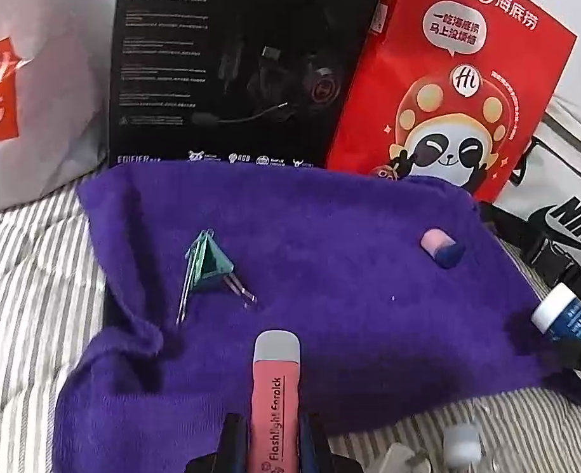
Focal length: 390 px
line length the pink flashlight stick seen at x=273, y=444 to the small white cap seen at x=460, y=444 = 138 mm
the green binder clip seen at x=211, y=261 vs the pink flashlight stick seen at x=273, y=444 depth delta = 118 mm
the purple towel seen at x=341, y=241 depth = 321 mm
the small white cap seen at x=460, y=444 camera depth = 181 mm
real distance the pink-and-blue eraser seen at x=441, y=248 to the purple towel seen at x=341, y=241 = 92 mm
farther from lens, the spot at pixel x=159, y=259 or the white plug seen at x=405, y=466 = the spot at pixel x=159, y=259
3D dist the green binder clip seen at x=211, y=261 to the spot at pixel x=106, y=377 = 93 mm
